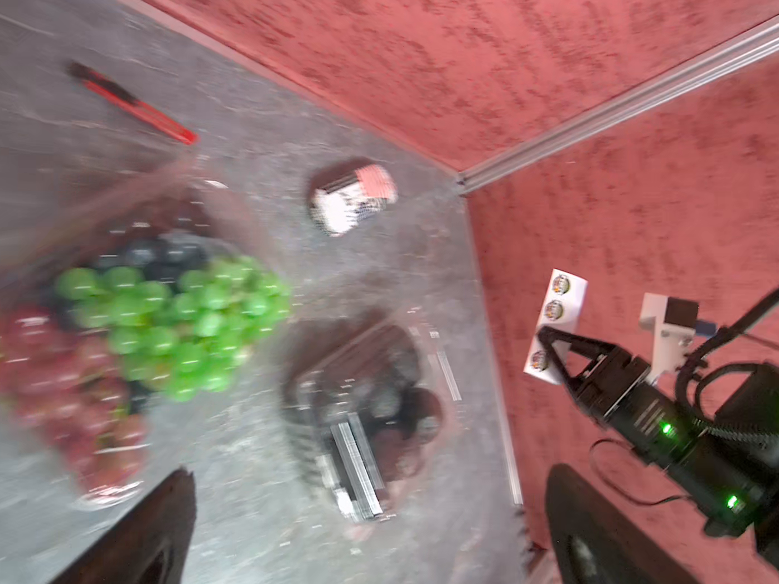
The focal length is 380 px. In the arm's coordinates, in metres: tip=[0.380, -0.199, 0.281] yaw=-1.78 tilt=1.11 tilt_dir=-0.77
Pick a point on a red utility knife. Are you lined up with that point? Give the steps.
Red utility knife: at (86, 74)
Spot straight below the gripper: (120, 460)
Error right in the picture ≈ -0.072 m
Error up in the picture ≈ 0.273 m
Picture right, in the arm's axes = (cos(yaw), sin(yaw)) = (cos(-1.78), sin(-1.78)) = (-0.208, -0.978)
Picture up, in the arm's axes = (-sin(yaw), cos(yaw)) = (0.978, -0.208)
Move = error right × picture right + error up × picture up = -0.072 × (-0.208, -0.978) + 0.273 × (0.978, -0.208) = (0.282, 0.014) m
Target = tip + move = (0.380, -0.199) + (0.282, 0.014) = (0.662, -0.185) m
Length of the move = √(0.282² + 0.014²) = 0.282 m
Lined up (within 0.02 m)? 0.282 ≥ 0.02, so no
